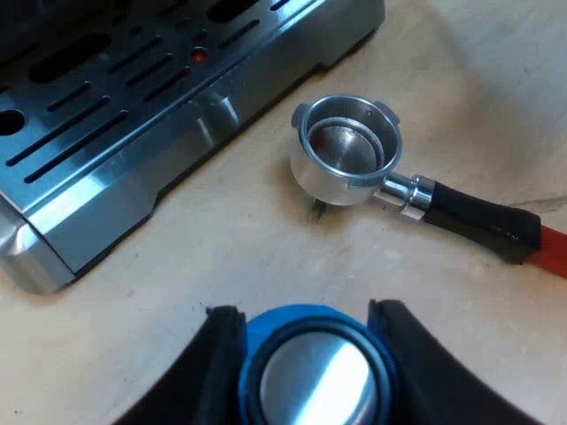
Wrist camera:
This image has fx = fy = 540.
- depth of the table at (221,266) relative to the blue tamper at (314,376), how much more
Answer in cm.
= 23.7
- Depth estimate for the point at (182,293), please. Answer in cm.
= 31.1
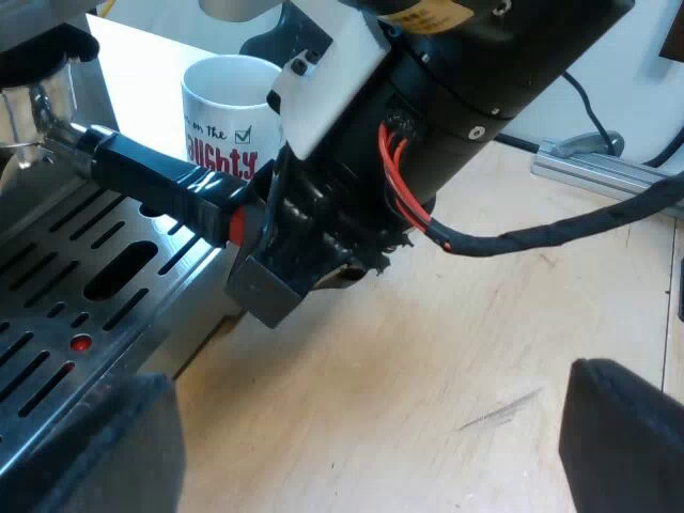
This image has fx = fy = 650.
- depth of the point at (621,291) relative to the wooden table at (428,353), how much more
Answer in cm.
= 6.7
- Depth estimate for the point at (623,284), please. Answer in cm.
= 50.9
